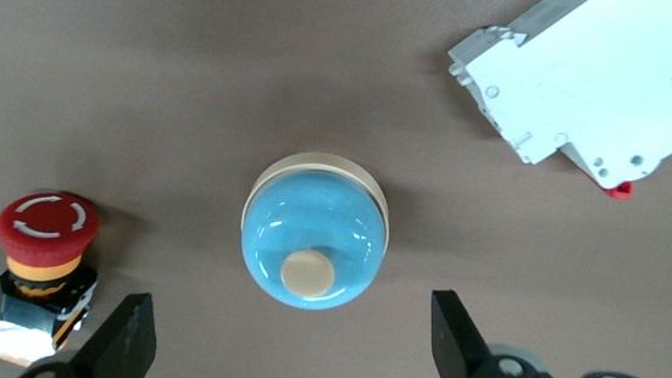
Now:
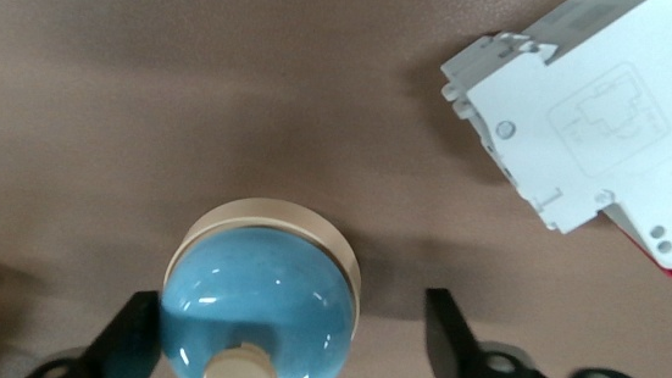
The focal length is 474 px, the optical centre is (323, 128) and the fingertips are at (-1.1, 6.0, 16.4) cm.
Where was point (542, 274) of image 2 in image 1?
[524, 209]
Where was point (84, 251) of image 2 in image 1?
[178, 196]
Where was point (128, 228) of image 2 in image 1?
[213, 178]
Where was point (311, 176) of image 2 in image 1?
[352, 135]
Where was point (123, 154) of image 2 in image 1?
[210, 120]
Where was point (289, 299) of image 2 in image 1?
[339, 220]
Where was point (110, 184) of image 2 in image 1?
[200, 144]
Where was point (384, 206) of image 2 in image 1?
[407, 157]
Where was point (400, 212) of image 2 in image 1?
[419, 162]
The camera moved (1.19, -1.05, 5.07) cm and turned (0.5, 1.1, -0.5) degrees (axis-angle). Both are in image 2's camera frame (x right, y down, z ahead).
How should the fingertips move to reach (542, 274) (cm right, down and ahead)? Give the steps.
In image 1: (524, 209)
Lens distortion: small
With the camera's turn undone = (524, 209) rotated by (-0.5, -1.1, 0.5) degrees = (513, 214)
Disparity in y = 214 - 274 = -60 px
Pixels from centre = 214 - 128 = 86 px
Depth = (focal length · move down - pixels from centre · move ahead) / disparity = (474 · (-1.05) - 86 · 5.07) / (-60) = (-497.7 - 436.02) / (-60) = -933.72 / (-60) = 15.6 cm
Right of the camera = (x - centre x) · depth / focal length = (542 - 323) · 15.6 / 474 = 7.2 cm
Down from the camera = (y - centre y) · depth / focal length = (274 - 128) · 15.6 / 474 = 4.8 cm
Offset = (right, down, depth) - fingertips = (7.2, 4.8, 15.6) - (-1.1, 6.0, 16.4) = (8.3, -1.2, -0.8) cm
If I closed now, would that point be between the fingertips? no
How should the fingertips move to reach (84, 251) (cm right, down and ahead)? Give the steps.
In image 1: (178, 196)
Lens distortion: small
With the camera's turn undone = (178, 196) rotated by (-0.5, -1.1, 0.5) degrees = (167, 199)
Disparity in x = 167 - 84 = 83 px
Pixels from centre = 167 - 323 = -156 px
Depth = (focal length · move right - pixels from centre · move ahead) / disparity = (474 · 1.19 - (-156) · 5.07) / 83 = (564.06 - (-790.92)) / 83 = 1354.98 / 83 = 16.3 cm
Right of the camera = (x - centre x) · depth / focal length = (84 - 323) · 16.3 / 474 = -8.2 cm
Down from the camera = (y - centre y) · depth / focal length = (251 - 128) · 16.3 / 474 = 4.2 cm
Offset = (right, down, depth) - fingertips = (-8.2, 4.2, 16.3) - (-1.1, 6.0, 16.4) = (-7.1, -1.8, -0.1) cm
If I closed now, would that point be between the fingertips? no
